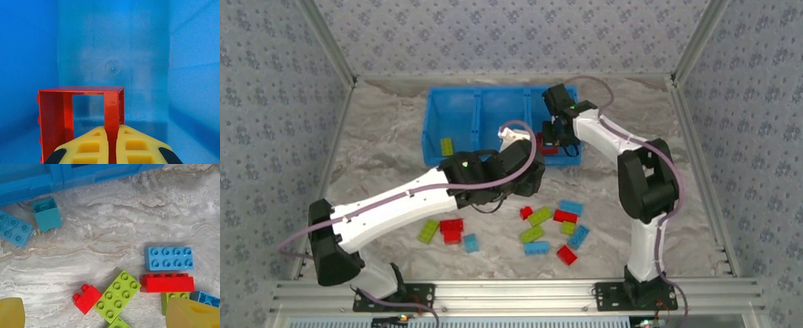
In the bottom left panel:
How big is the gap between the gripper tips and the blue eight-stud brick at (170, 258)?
0.253 m, roughly.
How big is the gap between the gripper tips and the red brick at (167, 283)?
0.233 m, roughly.
